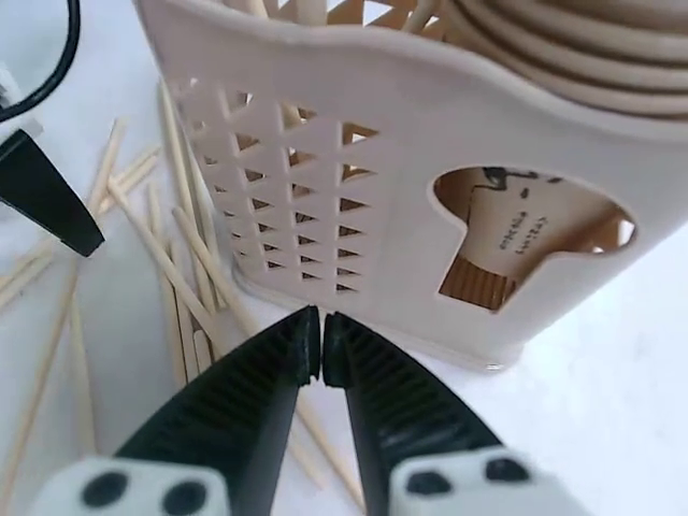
**Depth estimate for the point at (679, 70), please.**
Approximately 90 millimeters.

**I wonder if the point at (483, 185) is further away from the camera than the point at (526, 134).**
yes

**Which would the camera see as farther away: the point at (473, 82) or the point at (647, 439)?**
The more distant is the point at (647, 439).

**What depth would a depth sensor at the camera report for the point at (419, 160)?**
Around 122 millimeters.

**From where this photo was taken, how far away is the point at (309, 57)?**
About 104 millimeters from the camera.

